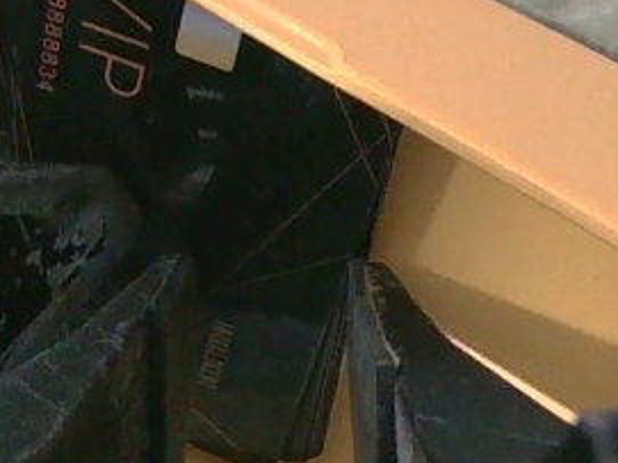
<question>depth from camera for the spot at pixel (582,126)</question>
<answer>101 mm or so.</answer>
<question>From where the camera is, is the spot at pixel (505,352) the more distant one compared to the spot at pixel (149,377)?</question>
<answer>Yes.</answer>
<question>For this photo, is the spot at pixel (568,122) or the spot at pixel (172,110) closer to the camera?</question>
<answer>The spot at pixel (568,122) sits closer.</answer>
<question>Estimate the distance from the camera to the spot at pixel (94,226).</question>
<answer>Estimated at 138 mm.</answer>
